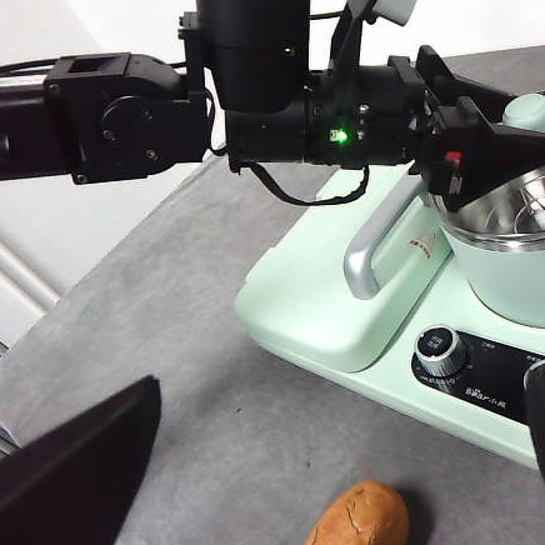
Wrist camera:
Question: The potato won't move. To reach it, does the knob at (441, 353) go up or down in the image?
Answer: Down

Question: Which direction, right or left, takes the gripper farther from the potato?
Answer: Left

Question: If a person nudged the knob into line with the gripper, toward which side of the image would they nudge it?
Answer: Left

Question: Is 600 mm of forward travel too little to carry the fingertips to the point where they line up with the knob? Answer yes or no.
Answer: No

